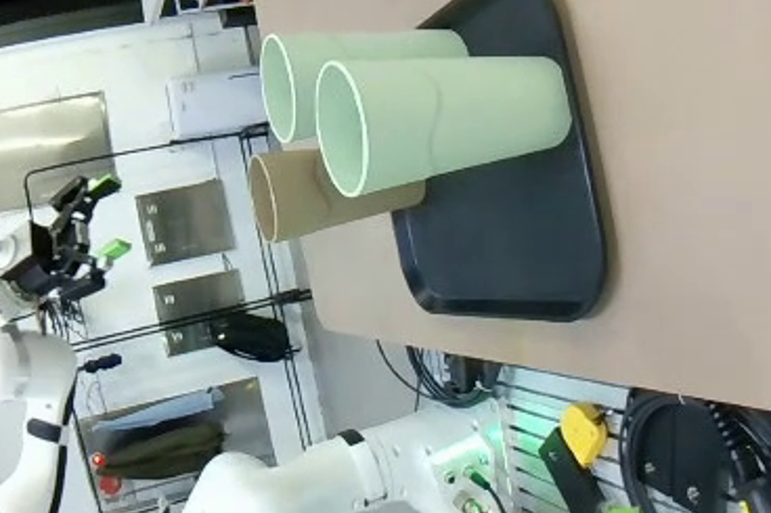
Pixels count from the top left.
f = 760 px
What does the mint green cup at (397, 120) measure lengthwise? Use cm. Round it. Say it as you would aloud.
seventeen centimetres
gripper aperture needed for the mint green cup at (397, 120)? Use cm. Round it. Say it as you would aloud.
seven centimetres
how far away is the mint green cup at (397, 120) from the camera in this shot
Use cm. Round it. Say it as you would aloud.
forty-four centimetres
